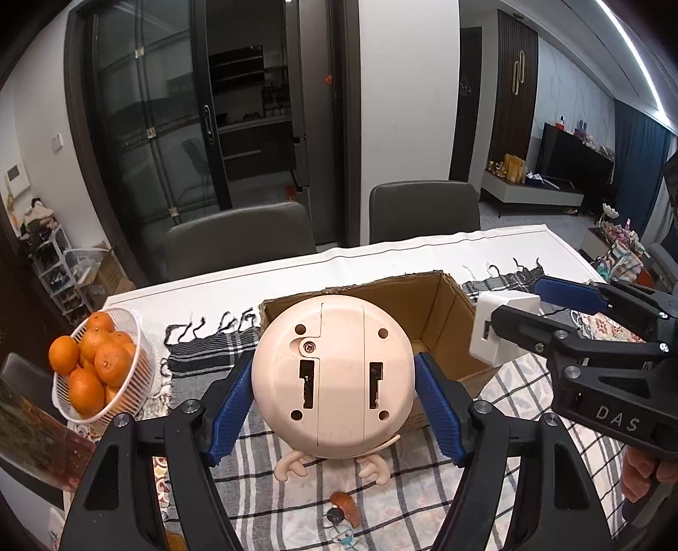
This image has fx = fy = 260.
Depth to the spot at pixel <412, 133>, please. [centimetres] 119.3 centimetres
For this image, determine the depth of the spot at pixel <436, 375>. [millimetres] 93 millimetres
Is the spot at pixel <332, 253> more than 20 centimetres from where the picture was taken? yes
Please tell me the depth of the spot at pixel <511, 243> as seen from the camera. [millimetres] 623 millimetres
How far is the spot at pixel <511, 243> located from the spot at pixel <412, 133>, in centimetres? 91.4 centimetres
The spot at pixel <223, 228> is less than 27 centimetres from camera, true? no
